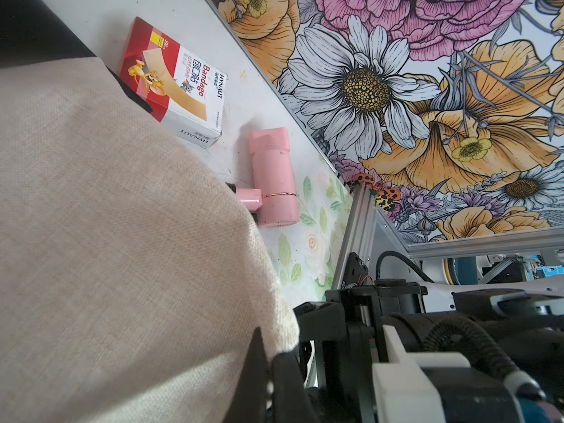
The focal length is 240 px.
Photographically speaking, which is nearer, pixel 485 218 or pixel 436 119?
pixel 436 119

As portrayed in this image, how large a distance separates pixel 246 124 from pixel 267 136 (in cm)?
6.2

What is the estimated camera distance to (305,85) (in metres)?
0.570

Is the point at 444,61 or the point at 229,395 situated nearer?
the point at 229,395

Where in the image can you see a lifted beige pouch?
[84, 219]

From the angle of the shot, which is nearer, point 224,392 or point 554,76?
point 224,392

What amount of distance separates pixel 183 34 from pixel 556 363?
529mm

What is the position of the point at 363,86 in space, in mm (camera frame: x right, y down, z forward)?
(175, -255, 527)

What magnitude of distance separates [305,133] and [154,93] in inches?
13.75

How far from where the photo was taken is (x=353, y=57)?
19.48 inches

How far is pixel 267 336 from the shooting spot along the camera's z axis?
0.086 metres

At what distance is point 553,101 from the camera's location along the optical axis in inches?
16.96

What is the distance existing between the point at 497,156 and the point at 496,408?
1.958 feet

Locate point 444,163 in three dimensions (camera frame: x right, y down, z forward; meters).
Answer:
(0.376, -0.107, 0.577)

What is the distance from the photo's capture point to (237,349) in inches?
4.49

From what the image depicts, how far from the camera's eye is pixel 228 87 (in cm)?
42.8

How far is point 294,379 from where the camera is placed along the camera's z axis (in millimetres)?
70

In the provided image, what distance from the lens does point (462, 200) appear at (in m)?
0.628
